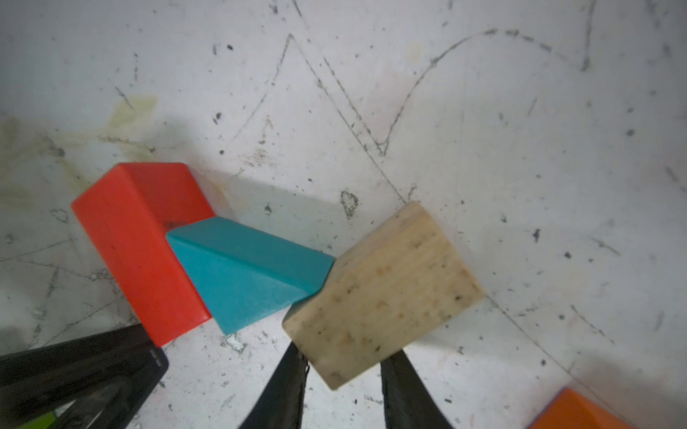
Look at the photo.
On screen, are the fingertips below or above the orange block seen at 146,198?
Below
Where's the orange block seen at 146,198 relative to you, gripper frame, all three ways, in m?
Left: 0.068 m, up: 0.054 m, forward: 0.014 m
